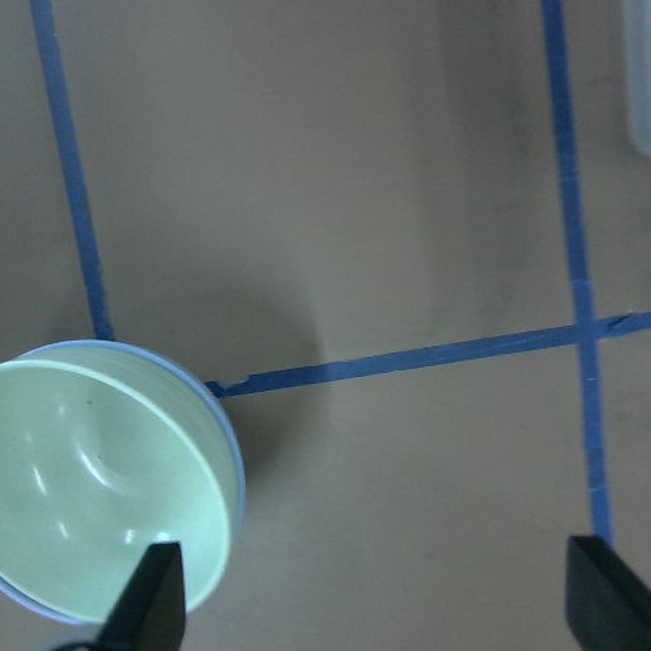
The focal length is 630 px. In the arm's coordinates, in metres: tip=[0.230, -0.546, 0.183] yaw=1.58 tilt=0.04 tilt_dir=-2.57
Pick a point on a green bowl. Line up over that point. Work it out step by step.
Green bowl: pixel (82, 453)
Going straight down, the gripper lands at: (354, 410)
Error right in the image ≈ -0.141 m
Error up in the image ≈ -0.019 m
Image right, in the arm's axes = (cos(yaw), sin(yaw)) = (cos(1.58), sin(1.58)) = (-0.009, 1.000)
Image up, in the arm's axes = (-sin(yaw), cos(yaw)) = (-1.000, -0.009)
Move = error right · image right + error up · image up = -0.141 · (-0.009, 1.000) + (-0.019) · (-1.000, -0.009) = (0.020, -0.141) m
Goal = tip + move = (0.230, -0.546) + (0.020, -0.141) = (0.250, -0.687) m
Length of the move = √(0.020² + (-0.141)²) = 0.142 m
Lined up before the move (within 0.02 m)? 0.142 ≥ 0.02, so no
